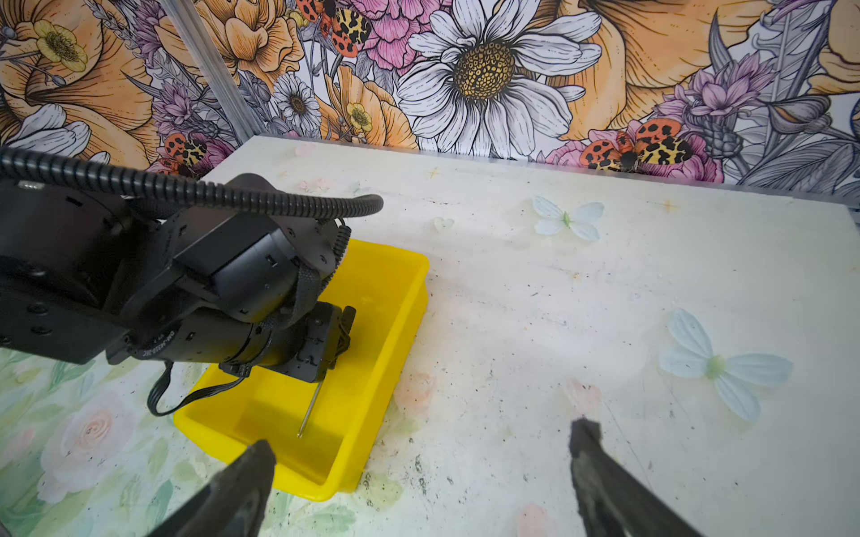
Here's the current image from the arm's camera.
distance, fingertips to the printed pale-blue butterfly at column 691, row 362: 0.36 meters.
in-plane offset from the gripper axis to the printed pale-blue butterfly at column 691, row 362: 0.29 meters right / 0.12 meters down.
